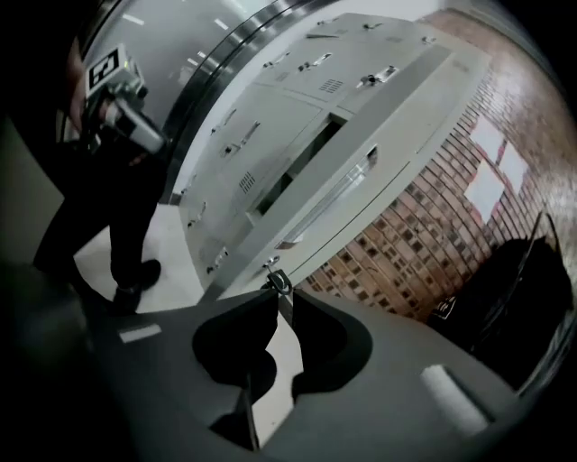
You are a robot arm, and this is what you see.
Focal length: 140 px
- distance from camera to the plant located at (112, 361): Not in frame.
